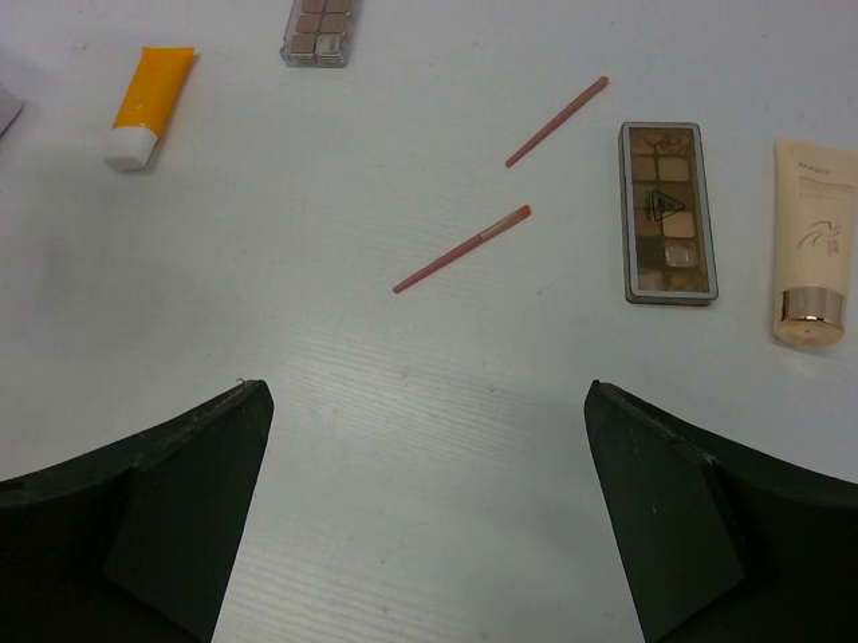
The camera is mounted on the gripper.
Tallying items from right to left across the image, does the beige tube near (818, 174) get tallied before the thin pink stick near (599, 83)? yes
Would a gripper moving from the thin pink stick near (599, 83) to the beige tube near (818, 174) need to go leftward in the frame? no
